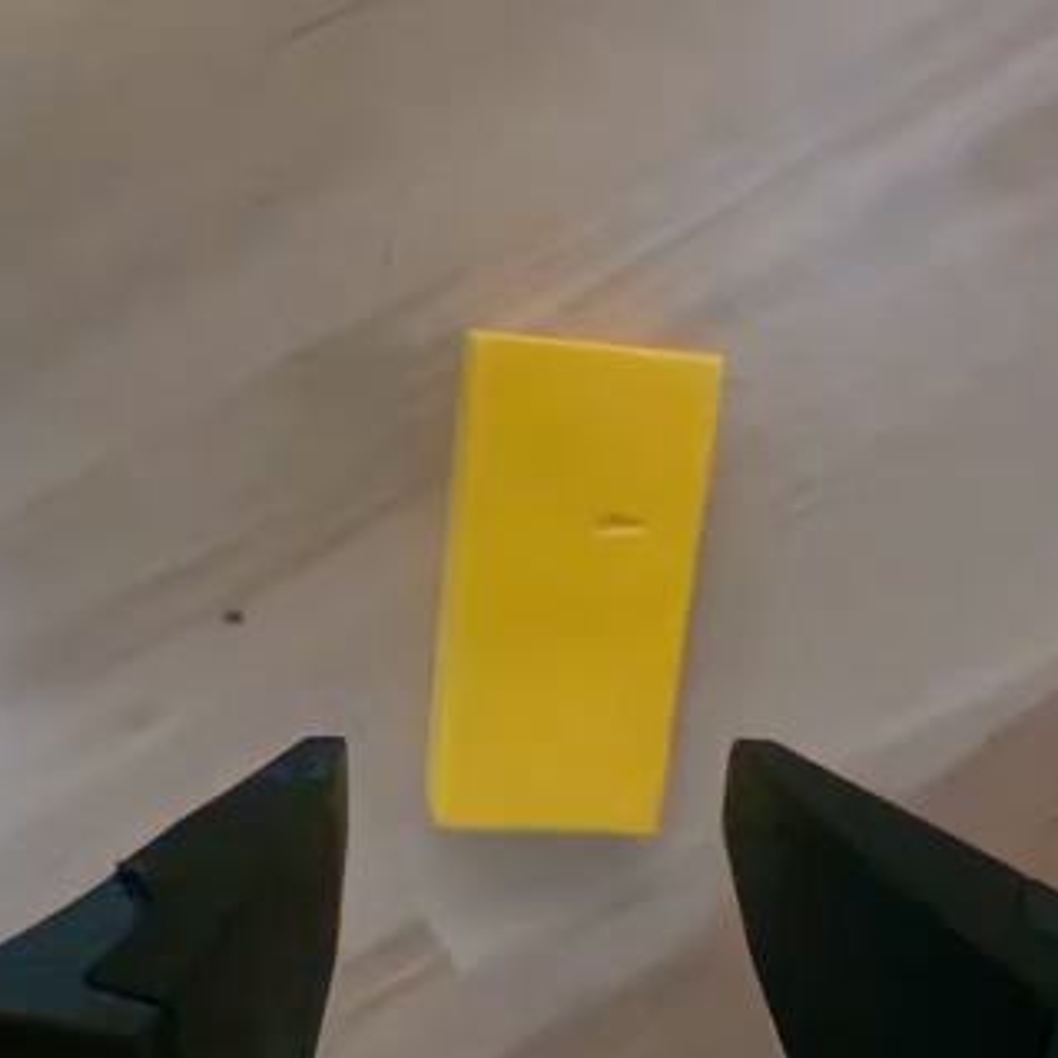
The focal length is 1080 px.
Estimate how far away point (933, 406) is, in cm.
14.0
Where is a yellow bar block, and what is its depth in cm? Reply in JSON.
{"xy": [575, 621], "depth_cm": 12.9}
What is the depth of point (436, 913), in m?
0.151
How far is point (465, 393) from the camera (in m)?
0.133
